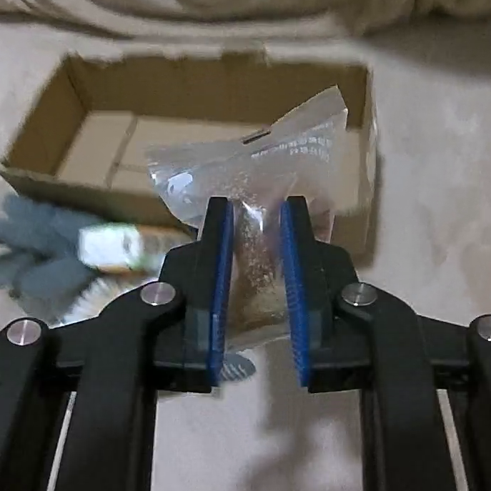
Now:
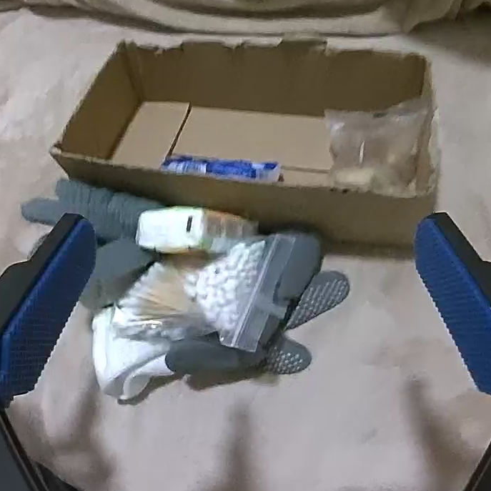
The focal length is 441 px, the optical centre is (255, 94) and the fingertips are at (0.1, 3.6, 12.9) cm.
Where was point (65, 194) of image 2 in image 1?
[11, 210]
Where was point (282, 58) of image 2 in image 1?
[223, 70]
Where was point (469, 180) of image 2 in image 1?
[415, 191]
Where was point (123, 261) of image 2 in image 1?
[66, 277]
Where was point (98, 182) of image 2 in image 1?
[42, 197]
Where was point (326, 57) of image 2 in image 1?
[266, 68]
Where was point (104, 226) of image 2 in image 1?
[48, 242]
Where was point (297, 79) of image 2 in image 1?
[239, 89]
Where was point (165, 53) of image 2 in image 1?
[108, 65]
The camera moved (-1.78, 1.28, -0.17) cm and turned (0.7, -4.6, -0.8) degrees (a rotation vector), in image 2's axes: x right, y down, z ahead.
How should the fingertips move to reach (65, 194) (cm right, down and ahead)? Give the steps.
Match in image 1: (11, 210)
Lens distortion: too large to triangulate
Estimated depth ≈ 27.4 cm
Right of the camera ≈ -12.9 cm
Down from the camera ≈ 6.8 cm
From the fingertips = (right, down, depth) − fingertips = (-12.9, 6.8, 27.4) − (0.1, 3.6, 12.9) = (-13.0, 3.2, 14.5) cm
Would the fingertips close on that exact spot? no
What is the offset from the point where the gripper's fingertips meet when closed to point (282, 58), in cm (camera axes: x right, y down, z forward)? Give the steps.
Match in image 1: (223, 70)
Lens distortion: small
Without the rotation = (223, 70) rotated by (-0.7, 4.6, 0.8) degrees = (259, 75)
Disparity in x = 259 − 282 = -23 px
Pixels from centre = 259 − 255 = 4 px
Depth = (focal length × move right − pixels from centre × move ahead) ÷ disparity = (441 × (-1.78) − 4 × (-0.17)) ÷ (-23) = (-784.98 − (-0.68)) ÷ (-23) = -784.3 ÷ (-23) = 34.1 cm
Right of the camera = (x − centre x) × depth ÷ focal length = (282 − 255) × 34.1 ÷ 441 = 2.1 cm
Down from the camera = (y − centre y) × depth ÷ focal length = (58 − 94) × 34.1 ÷ 441 = -2.8 cm
From the fingertips = (right, down, depth) − fingertips = (2.1, -2.8, 34.1) − (0.1, 3.6, 12.9) = (2.0, -6.4, 21.2) cm
Would the fingertips close on that exact spot? no
